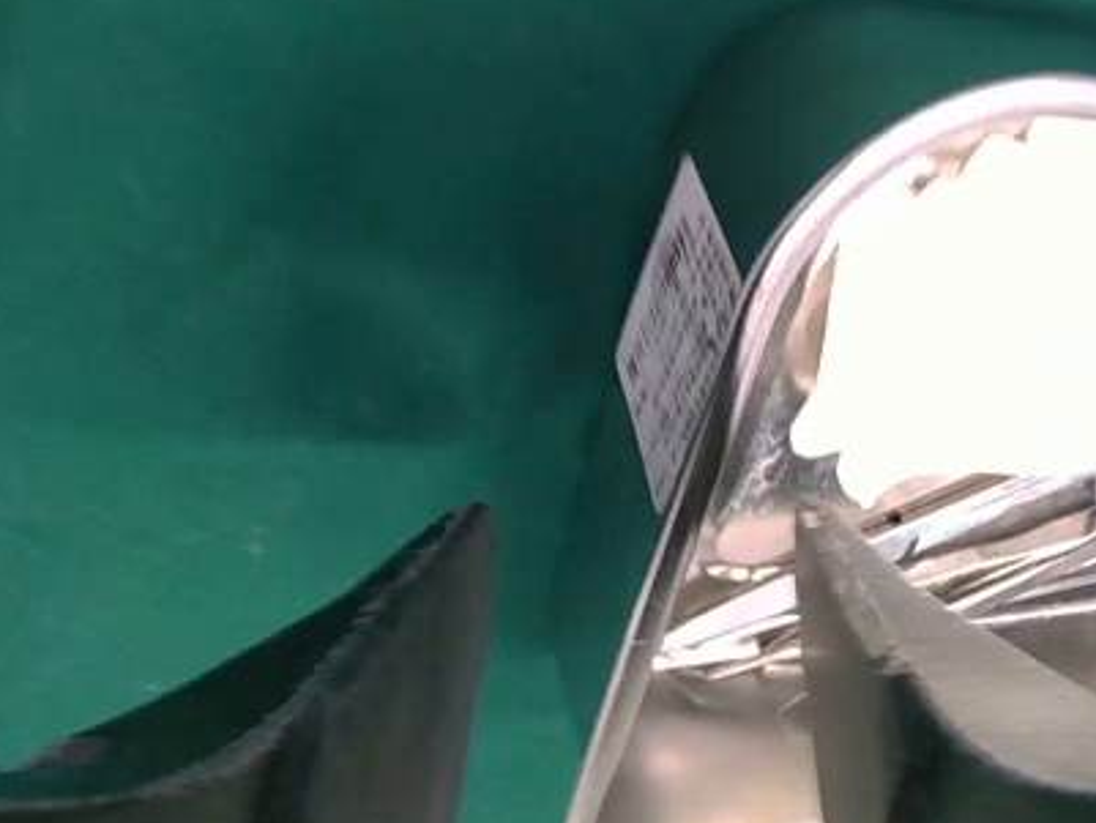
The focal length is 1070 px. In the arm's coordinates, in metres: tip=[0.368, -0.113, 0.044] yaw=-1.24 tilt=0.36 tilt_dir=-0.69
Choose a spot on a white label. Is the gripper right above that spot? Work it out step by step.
White label: pixel (676, 329)
Where the gripper would land: (645, 515)
Gap right in the image ≈ 0.007 m
Gap up in the image ≈ 0.025 m
Image right, in the arm's axes = (cos(yaw), sin(yaw)) = (cos(-1.24), sin(-1.24)) = (0.325, -0.946)
Image up, in the arm's axes = (-sin(yaw), cos(yaw)) = (0.946, 0.325)
Move = gap right × image right + gap up × image up = 0.007 × (0.325, -0.946) + 0.025 × (0.946, 0.325) = (0.026, 0.002) m
Goal = tip + move = (0.368, -0.113) + (0.026, 0.002) = (0.394, -0.111) m
Length of the move = √(0.026² + 0.002²) = 0.026 m
Lined up (within 0.02 m)? 0.026 ≥ 0.02, so no
